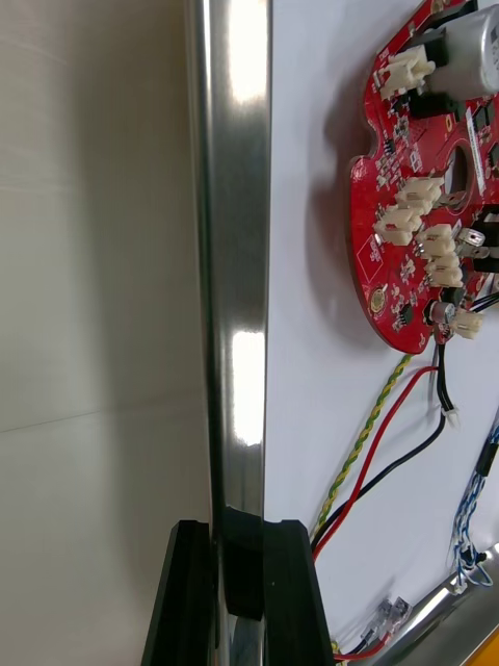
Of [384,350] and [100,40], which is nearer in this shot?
[100,40]

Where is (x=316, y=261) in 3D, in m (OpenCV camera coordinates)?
(0.028, -0.026, 0.153)

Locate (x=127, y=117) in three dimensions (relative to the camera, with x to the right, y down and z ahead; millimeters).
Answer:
(-31, -58, 110)

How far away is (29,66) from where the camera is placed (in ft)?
0.323

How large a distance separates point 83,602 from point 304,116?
19.9 cm

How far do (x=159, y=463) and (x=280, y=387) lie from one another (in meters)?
0.055

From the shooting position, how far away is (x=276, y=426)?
6.73 inches

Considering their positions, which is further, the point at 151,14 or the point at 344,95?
the point at 344,95

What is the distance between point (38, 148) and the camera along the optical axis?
0.345 feet

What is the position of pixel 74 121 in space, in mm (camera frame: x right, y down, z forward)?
(-43, -55, 106)

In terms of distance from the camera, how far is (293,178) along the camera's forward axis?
137 millimetres

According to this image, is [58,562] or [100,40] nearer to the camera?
[100,40]

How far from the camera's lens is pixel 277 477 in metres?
0.182

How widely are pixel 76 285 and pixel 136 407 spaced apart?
47mm

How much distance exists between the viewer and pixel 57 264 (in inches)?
4.59

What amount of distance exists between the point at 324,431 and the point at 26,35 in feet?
0.563

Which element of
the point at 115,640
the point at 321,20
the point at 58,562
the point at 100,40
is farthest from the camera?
the point at 115,640

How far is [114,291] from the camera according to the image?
12.5 cm

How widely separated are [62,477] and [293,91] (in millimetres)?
148

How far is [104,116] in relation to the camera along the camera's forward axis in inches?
4.25

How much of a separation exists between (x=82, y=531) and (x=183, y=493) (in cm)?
3.9

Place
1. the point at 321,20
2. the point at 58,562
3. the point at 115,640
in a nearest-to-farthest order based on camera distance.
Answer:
the point at 321,20
the point at 58,562
the point at 115,640

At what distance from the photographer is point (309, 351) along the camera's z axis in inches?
6.51
